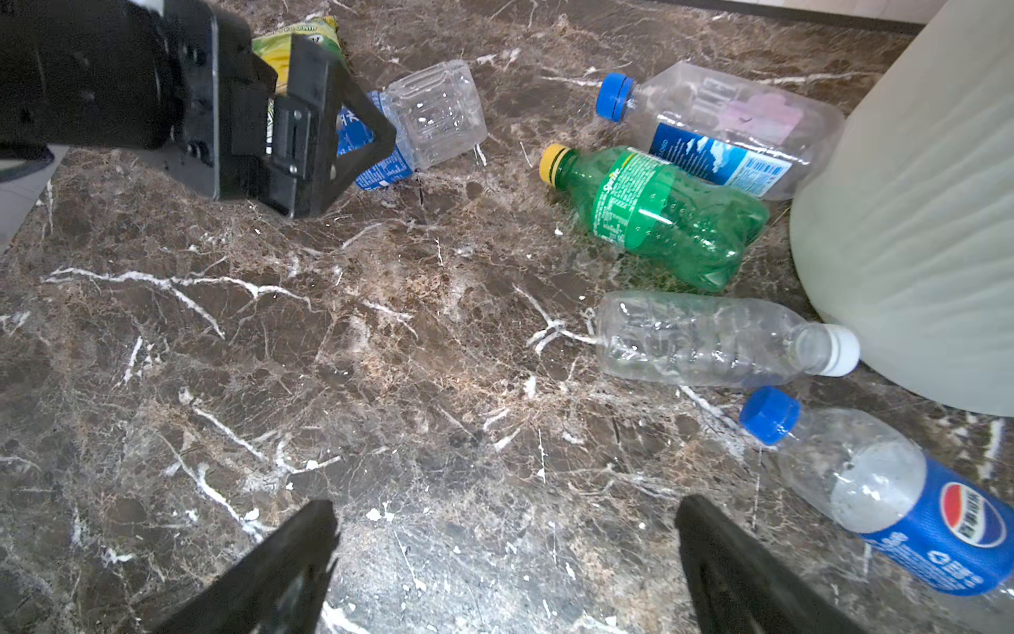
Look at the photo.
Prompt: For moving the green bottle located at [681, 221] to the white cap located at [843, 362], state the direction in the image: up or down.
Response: Down

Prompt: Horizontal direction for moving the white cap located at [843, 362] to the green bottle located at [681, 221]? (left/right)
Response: Left

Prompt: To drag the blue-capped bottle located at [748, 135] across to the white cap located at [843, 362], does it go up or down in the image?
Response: Down

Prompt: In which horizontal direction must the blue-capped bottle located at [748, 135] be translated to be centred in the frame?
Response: Left

